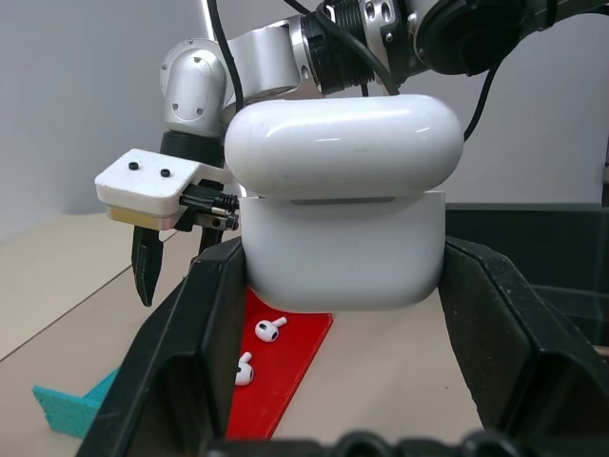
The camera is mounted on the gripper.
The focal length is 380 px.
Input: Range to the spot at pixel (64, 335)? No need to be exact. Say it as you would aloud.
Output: Thirty-five centimetres
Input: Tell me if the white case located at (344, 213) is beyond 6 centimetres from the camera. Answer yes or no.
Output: Yes
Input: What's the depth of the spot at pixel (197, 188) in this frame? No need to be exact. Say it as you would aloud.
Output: Twenty-three centimetres
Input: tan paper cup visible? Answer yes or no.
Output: No
